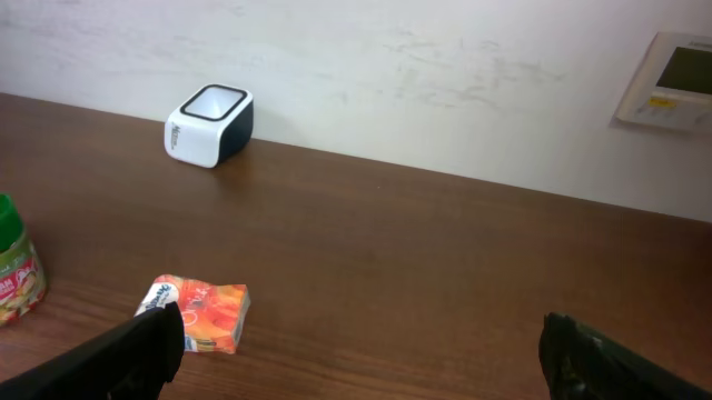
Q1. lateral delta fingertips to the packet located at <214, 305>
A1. Left 10.7 cm

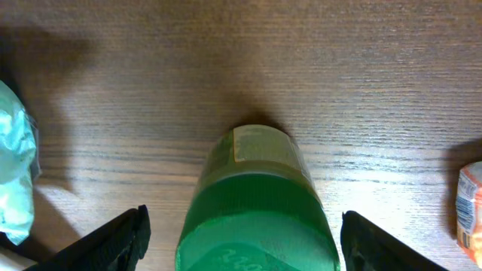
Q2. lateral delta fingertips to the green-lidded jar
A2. Right 0.6 cm

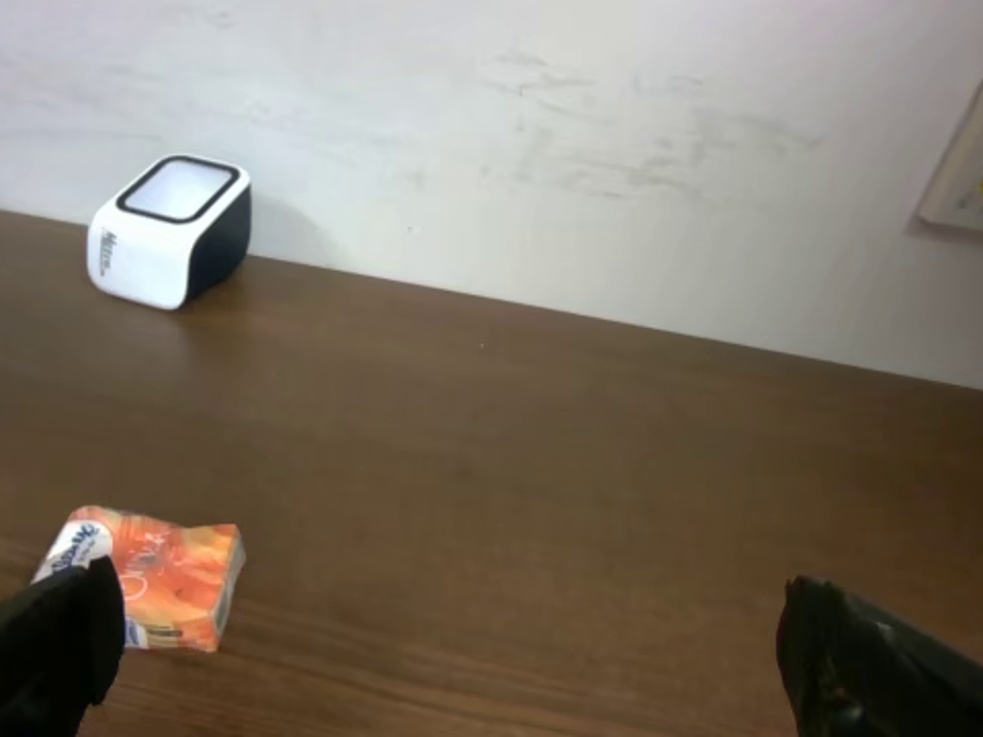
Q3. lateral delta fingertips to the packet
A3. Left 10.7 cm

